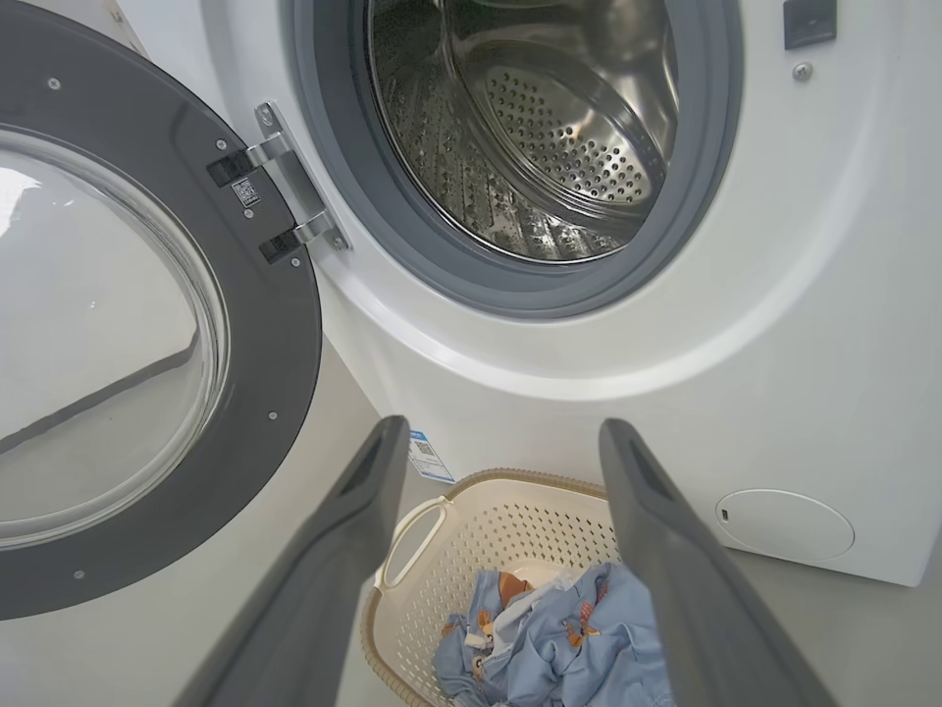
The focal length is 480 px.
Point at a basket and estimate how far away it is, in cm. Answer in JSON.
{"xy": [523, 523], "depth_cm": 55.9}
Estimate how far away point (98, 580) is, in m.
0.42
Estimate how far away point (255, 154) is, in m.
0.42
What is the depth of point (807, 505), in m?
0.40
